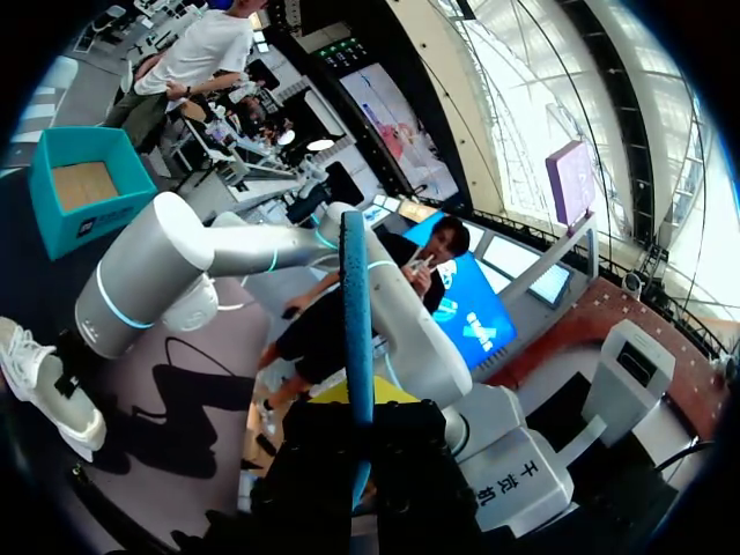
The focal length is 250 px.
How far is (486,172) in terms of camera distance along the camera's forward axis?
4933 millimetres

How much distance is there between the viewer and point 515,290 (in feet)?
5.605

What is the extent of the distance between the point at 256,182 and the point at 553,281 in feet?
13.676

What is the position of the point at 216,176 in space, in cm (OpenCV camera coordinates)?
(-150.6, -106.3, 192.8)

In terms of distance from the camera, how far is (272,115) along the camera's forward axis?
4563 mm

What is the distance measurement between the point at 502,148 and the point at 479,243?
7.930ft

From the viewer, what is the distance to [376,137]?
6133 millimetres

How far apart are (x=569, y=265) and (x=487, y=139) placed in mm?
3550

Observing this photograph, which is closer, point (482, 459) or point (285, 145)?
point (482, 459)

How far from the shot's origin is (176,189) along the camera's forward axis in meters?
1.509

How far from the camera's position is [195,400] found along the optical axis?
1.401 feet

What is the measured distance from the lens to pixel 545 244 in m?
3.640

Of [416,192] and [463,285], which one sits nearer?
[463,285]

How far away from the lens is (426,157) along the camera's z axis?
6226mm

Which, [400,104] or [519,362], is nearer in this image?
[519,362]

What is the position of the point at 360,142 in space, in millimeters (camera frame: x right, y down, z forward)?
(-236, -4158, 6407)

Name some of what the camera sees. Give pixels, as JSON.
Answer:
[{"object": "insole", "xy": [355, 312]}, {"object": "shoe", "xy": [41, 389]}]

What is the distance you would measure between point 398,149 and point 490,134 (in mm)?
2758
